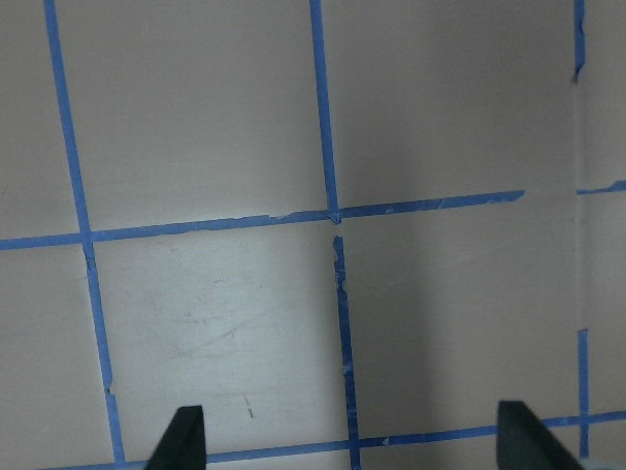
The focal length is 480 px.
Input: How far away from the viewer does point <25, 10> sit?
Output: That's 43.1 cm.
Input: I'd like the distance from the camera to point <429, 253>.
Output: The camera is 47.0 cm from point <429, 253>.
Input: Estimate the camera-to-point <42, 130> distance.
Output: About 44.4 cm from the camera.
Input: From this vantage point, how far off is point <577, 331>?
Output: 48.4 cm.
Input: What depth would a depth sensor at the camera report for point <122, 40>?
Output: It's about 43.7 cm away.
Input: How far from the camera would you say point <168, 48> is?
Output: Its depth is about 43.9 cm.
